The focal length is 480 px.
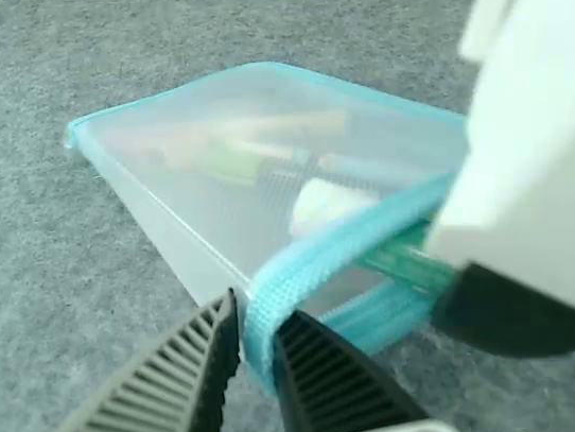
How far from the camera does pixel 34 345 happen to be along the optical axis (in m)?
0.212

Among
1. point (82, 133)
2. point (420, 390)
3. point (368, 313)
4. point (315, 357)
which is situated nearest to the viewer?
point (315, 357)

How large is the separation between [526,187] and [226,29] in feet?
1.065

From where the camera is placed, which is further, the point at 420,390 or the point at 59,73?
the point at 59,73

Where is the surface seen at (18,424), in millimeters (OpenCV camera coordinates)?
(-109, 85, 194)

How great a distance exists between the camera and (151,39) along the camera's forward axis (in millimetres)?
355

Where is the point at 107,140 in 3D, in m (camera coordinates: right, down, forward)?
(-0.097, -0.040, 0.261)

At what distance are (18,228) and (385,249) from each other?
206 mm

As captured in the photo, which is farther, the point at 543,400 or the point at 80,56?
the point at 80,56

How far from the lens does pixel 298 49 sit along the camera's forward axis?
338 mm

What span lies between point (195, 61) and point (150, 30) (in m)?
0.052

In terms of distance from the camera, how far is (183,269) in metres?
0.215

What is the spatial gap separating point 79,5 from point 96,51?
0.059 meters

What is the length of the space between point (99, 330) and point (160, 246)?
0.045 meters

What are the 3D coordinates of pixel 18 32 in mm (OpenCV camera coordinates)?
(-200, -137, 363)

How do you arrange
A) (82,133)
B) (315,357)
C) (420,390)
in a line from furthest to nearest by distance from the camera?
(82,133) → (420,390) → (315,357)

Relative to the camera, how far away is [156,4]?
37.7 cm

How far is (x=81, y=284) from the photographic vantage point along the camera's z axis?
226 mm

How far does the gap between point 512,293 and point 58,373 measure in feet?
0.625

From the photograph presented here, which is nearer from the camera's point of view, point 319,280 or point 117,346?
point 319,280

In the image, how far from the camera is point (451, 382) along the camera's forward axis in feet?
0.617

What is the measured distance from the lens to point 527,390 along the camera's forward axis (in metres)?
0.183

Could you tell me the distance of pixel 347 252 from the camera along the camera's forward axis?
114mm
